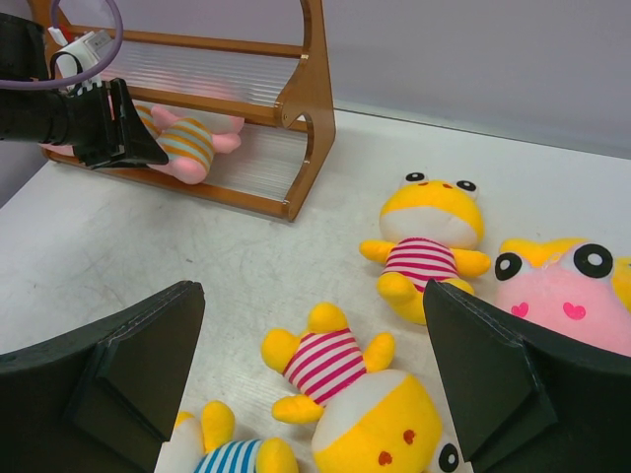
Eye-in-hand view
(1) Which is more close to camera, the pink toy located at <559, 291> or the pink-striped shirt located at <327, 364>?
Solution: pink toy
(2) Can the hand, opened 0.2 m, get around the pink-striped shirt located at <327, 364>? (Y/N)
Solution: Y
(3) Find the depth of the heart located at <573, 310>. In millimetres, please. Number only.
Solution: 302
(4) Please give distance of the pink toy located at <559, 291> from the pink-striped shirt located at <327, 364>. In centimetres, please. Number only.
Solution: 21.0
